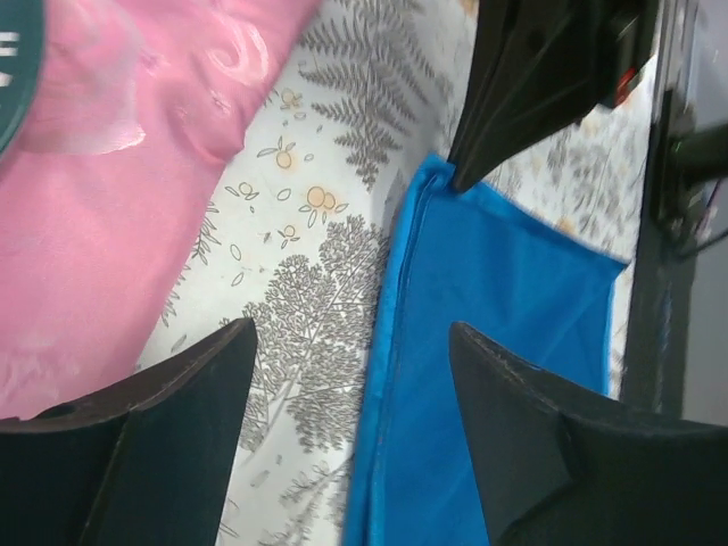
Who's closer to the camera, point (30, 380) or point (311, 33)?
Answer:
point (30, 380)
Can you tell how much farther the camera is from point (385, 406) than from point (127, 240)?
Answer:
0.064 meters
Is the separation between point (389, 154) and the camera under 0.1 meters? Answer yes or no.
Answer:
no
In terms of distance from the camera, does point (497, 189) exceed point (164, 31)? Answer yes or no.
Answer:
yes
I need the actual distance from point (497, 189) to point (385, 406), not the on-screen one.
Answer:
0.177 meters
